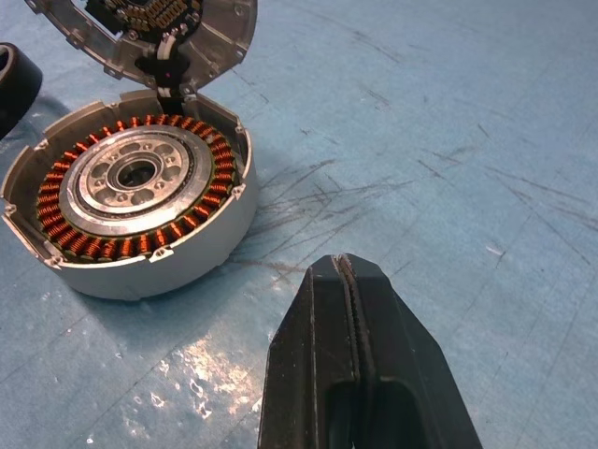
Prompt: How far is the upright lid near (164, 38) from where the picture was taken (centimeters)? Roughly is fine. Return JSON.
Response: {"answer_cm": 15}

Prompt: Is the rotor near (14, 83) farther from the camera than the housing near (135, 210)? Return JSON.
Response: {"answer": true}

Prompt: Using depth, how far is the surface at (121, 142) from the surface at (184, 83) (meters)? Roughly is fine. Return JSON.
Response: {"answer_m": 0.04}

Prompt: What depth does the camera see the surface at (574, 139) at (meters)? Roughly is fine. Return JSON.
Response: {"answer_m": 0.19}

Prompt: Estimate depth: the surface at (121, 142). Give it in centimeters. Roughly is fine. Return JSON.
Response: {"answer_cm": 16}

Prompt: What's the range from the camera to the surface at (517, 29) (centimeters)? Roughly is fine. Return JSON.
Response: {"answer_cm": 25}

